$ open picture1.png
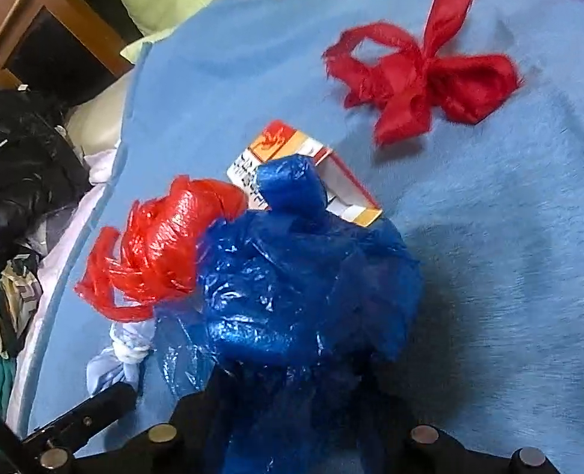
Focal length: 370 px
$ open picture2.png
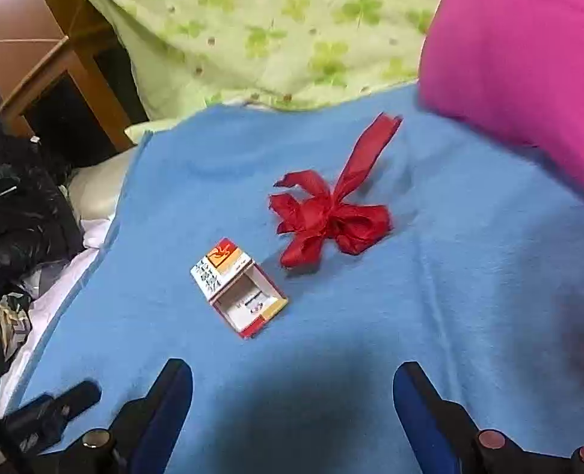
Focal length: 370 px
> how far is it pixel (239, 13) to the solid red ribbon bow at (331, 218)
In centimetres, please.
76.6cm
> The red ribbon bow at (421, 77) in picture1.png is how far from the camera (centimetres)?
19.1cm
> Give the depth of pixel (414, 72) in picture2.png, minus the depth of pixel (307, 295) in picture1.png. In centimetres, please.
61.0cm
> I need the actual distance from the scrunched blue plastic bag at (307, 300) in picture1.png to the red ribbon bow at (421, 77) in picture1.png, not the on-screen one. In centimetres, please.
16.1cm
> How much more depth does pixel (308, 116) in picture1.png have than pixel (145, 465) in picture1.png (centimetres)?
22.4cm
